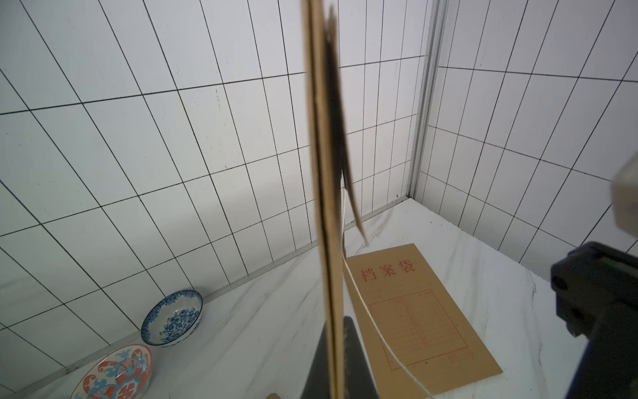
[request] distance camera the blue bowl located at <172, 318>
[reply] 51cm
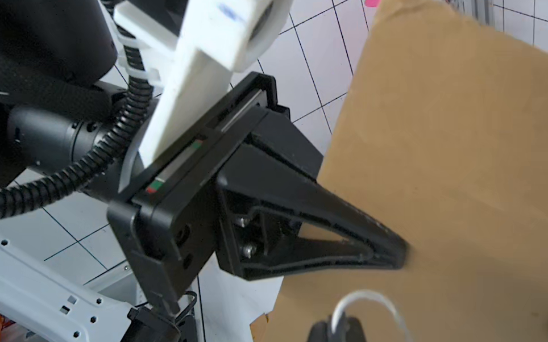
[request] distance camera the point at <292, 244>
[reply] 19cm
